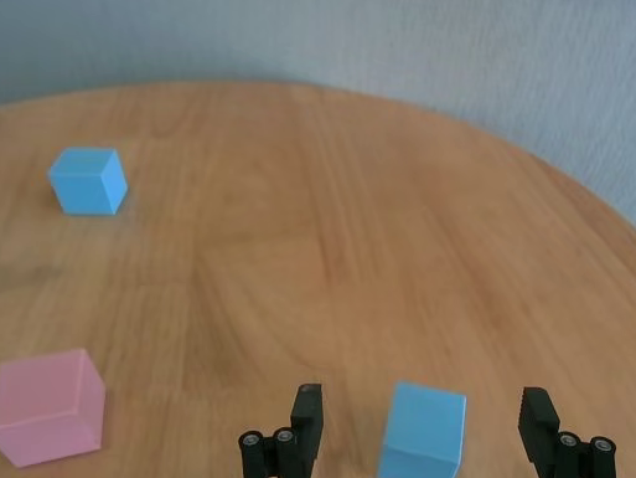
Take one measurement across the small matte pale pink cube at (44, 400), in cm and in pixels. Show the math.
Actual span: about 4.1 cm
Edge pixels: (37, 356), (55, 459)
Span in the image = sqrt((55 - 37)^2 + (459 - 356)^2) = 105 px
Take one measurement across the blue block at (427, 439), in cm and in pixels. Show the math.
Actual span: about 2.9 cm
Edge pixels: (386, 430), (461, 447)
Span in the image = sqrt((461 - 386)^2 + (447 - 430)^2) = 77 px
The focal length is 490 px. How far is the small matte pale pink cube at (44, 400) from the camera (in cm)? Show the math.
Distance from the camera = focal length * actual span / span in the image = 490 * 4.1 / 105 = 19.1 cm
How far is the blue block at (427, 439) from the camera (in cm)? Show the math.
Distance from the camera = focal length * actual span / span in the image = 490 * 2.9 / 77 = 18.5 cm
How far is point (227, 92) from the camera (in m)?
0.456
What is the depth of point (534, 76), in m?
0.431
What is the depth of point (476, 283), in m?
0.297
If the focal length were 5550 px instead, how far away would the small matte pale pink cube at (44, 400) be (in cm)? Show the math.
Distance from the camera = focal length * actual span / span in the image = 5550 * 4.1 / 105 = 216.7 cm
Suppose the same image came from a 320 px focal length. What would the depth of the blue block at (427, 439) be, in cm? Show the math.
Distance from the camera = focal length * actual span / span in the image = 320 * 2.9 / 77 = 12.1 cm
